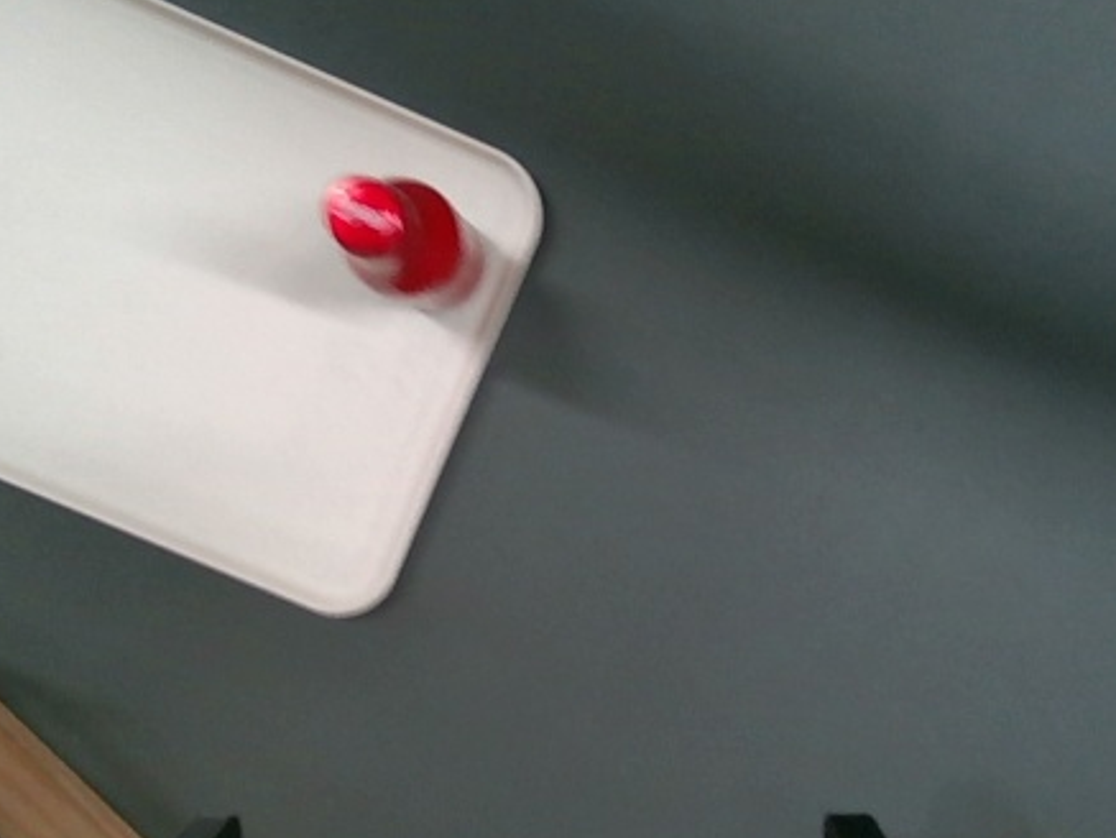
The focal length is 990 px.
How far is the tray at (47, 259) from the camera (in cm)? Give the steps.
Real size: about 26.8 cm
Edges: (21, 485), (214, 26)
Size in pixels = sqrt((214 - 21)^2 + (485 - 26)^2) = 498 px
Distance from the camera = focal length * real size / size in pixels = 990 * 26.8 / 498 = 53.3 cm
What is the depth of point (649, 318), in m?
0.536
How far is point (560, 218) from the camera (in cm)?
52.7
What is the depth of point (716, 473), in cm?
54.9
